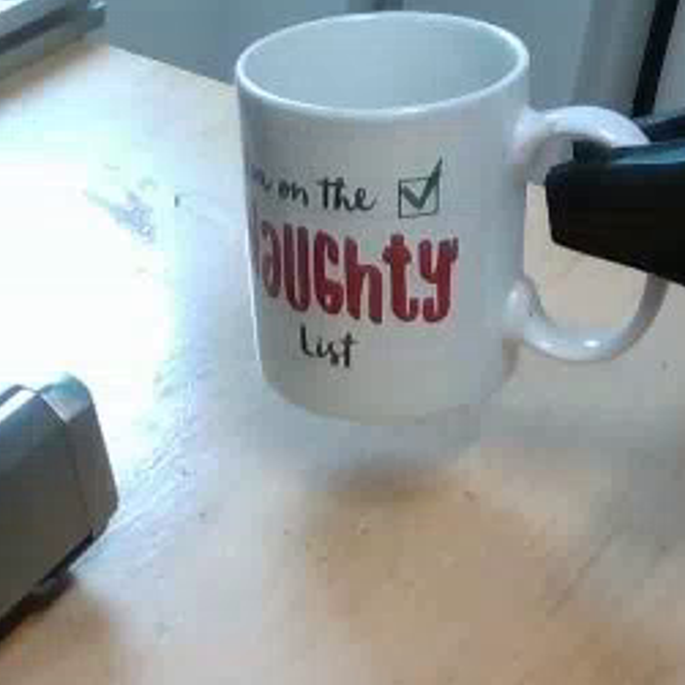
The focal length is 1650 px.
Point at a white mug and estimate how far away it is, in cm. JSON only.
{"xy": [399, 146], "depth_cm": 42.1}
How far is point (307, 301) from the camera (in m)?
0.459
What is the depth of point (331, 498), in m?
0.502
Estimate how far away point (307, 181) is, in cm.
43.4
